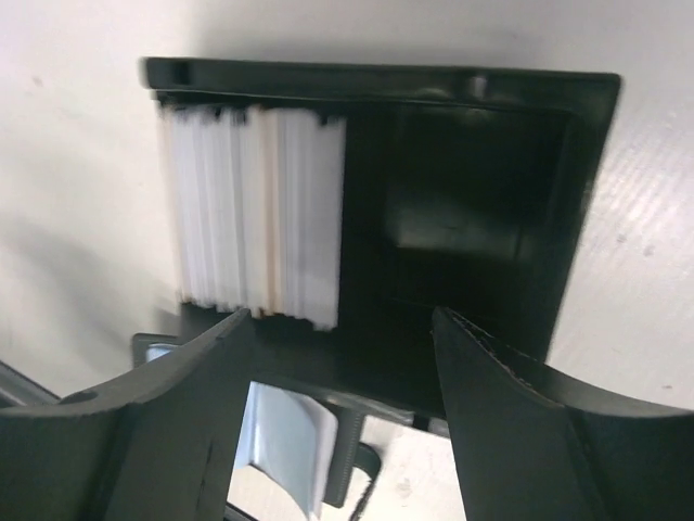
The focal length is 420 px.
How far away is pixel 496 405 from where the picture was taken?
0.086 metres

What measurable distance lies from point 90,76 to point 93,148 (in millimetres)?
42

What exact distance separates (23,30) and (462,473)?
32.5 centimetres

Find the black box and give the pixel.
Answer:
(477, 195)

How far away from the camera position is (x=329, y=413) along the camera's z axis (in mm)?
252

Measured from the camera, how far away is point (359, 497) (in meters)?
0.297

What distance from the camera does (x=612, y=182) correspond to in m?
0.171

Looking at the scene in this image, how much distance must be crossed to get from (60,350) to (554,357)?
1.223ft

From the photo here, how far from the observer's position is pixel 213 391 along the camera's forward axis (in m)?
0.101

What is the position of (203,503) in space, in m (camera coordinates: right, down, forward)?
(-0.031, 0.054, 0.095)

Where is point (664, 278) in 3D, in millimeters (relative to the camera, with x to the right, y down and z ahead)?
(141, 5, 177)

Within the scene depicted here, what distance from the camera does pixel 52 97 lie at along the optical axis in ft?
0.854

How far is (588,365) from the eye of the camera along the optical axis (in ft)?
0.662

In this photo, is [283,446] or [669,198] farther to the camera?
[283,446]

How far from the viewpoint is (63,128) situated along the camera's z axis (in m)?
0.266

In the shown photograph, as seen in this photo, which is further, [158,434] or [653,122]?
[653,122]

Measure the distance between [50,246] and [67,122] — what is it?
10.0cm

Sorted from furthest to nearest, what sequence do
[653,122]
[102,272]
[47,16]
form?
[102,272]
[47,16]
[653,122]
